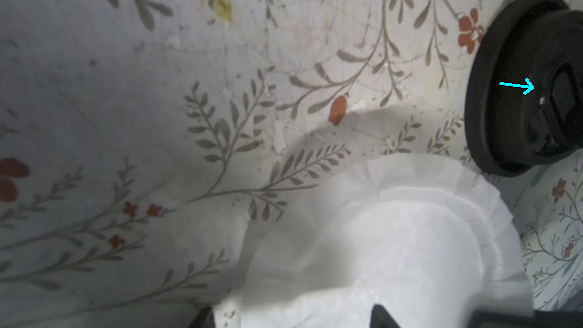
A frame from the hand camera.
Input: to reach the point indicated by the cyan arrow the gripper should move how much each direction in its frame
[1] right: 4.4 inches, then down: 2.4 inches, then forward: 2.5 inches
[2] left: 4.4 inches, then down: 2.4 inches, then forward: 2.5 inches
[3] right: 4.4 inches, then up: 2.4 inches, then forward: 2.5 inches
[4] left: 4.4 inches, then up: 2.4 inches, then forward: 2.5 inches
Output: 3
